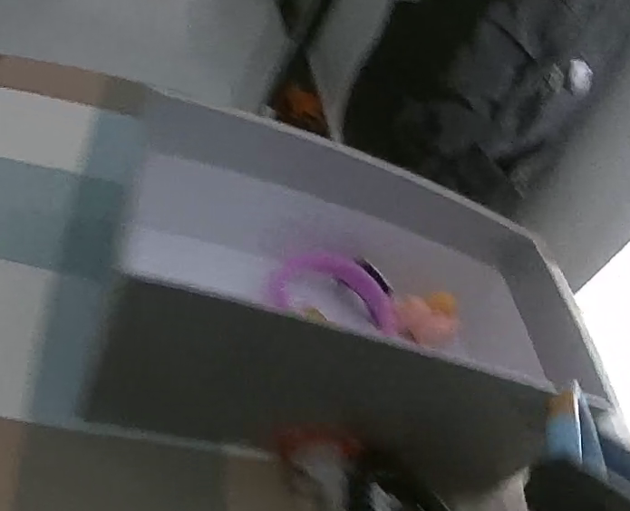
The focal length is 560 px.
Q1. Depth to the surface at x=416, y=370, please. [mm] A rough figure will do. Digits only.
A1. 155

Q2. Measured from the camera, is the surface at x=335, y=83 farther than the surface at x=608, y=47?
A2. Yep

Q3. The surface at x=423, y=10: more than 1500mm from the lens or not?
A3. Nope

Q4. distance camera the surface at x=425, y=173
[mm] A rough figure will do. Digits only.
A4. 586

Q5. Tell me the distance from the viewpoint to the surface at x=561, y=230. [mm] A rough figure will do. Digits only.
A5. 553

